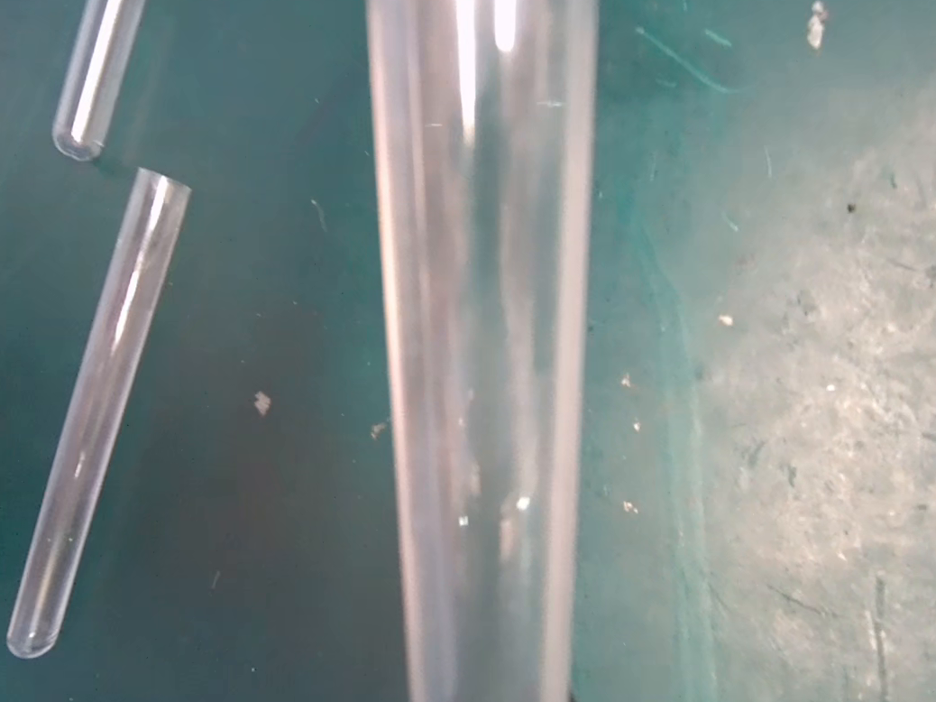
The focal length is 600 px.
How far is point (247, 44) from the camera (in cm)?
19.0
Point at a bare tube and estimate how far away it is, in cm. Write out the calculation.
Position in the image: (157, 196)
Opposite edges: (22, 656), (165, 177)
Apparent size = sqrt((165 - 22)^2 + (656 - 177)^2) = 500 px
Real size: about 15.2 cm
Distance = focal length * real size / apparent size = 600 * 15.2 / 500 = 18.2 cm
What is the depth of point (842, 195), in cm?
16.2
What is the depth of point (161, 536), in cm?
19.1
